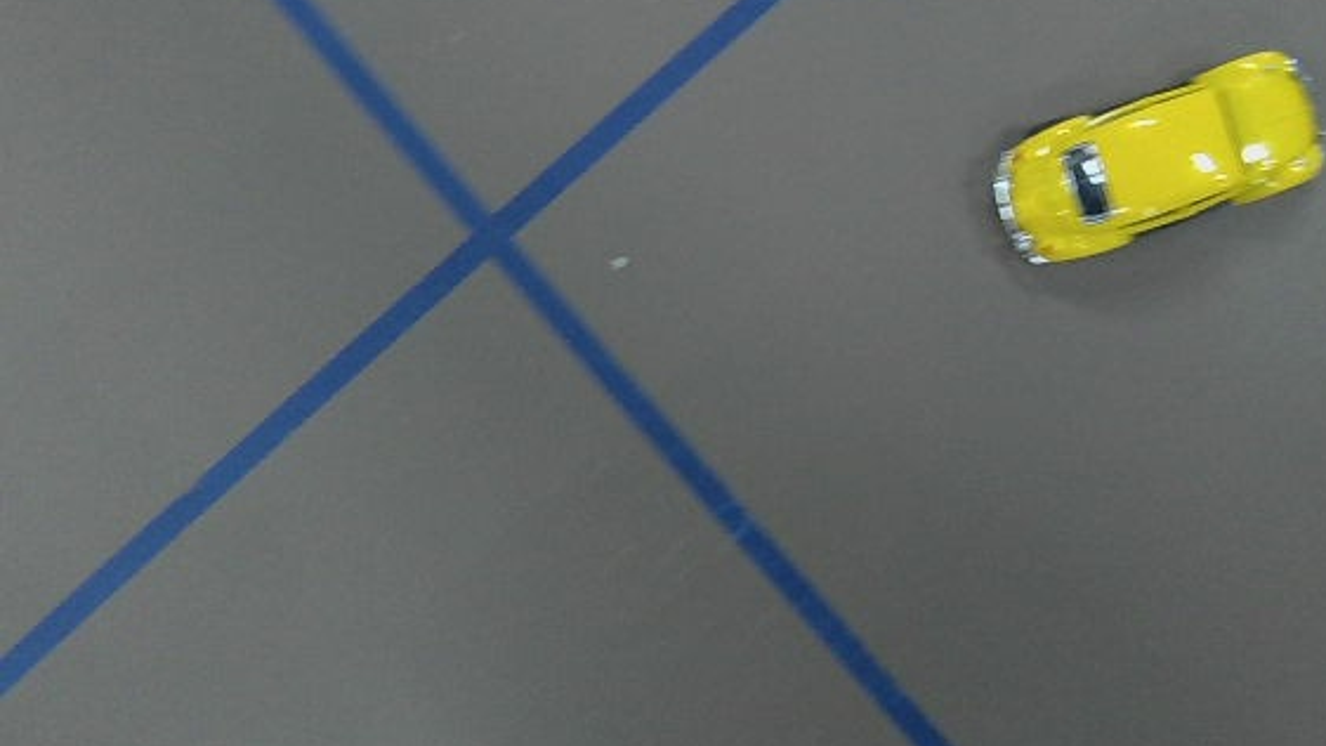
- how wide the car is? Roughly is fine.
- 0.04 m.
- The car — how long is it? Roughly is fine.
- 0.11 m.
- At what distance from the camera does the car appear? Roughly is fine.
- 0.36 m.
